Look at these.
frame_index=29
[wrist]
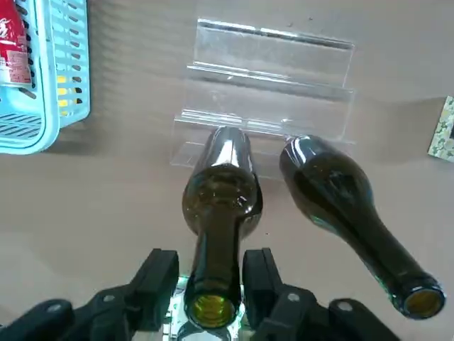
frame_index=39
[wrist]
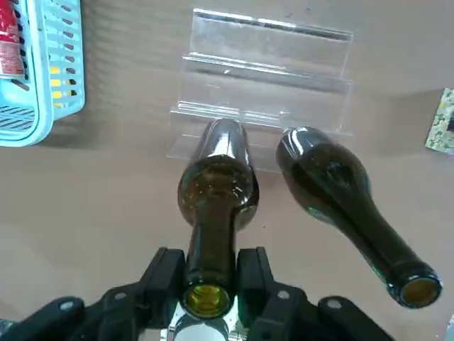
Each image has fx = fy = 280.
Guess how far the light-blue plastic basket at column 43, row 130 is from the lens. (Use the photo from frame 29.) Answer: It's roughly 40.3 cm from the lens.
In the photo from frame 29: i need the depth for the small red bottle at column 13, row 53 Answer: 49.8 cm, roughly.
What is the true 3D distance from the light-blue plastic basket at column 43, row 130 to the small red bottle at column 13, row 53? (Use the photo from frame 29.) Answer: Just about 21.8 cm.
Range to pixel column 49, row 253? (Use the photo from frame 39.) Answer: Roughly 68.0 cm from the viewpoint.
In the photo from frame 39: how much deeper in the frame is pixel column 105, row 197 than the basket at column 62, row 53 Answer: Roughly 17.2 cm.
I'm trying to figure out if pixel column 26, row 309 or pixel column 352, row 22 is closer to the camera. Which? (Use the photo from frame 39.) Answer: Pixel column 352, row 22 is closer.
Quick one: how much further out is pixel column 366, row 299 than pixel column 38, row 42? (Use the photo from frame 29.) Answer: That's about 32.8 cm.
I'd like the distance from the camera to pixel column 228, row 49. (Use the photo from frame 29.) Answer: The camera is 52.4 cm from pixel column 228, row 49.
